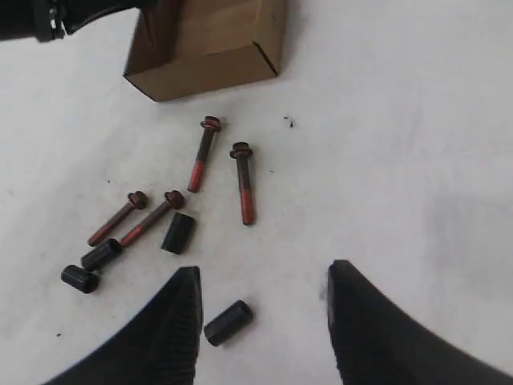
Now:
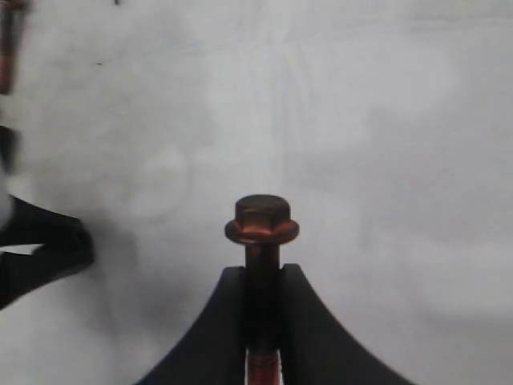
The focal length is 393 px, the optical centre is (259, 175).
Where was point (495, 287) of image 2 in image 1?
out of view
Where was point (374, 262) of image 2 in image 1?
out of view
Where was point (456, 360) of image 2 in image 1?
out of view
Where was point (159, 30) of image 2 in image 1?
[316, 145]
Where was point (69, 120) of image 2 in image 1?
[236, 216]
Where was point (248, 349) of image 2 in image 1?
on the gripper
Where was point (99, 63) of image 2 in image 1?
[265, 171]
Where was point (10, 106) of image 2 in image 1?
[193, 202]
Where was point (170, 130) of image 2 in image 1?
[320, 229]
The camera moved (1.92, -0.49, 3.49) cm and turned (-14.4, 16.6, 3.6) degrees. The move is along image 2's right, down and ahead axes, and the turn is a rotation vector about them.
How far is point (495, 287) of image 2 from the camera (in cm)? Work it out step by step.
Match in image 1: out of view, so can't triangulate
Depth ≈ 22.6 cm
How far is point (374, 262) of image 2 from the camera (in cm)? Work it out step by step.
Match in image 1: out of view, so can't triangulate
Depth ≈ 23.8 cm
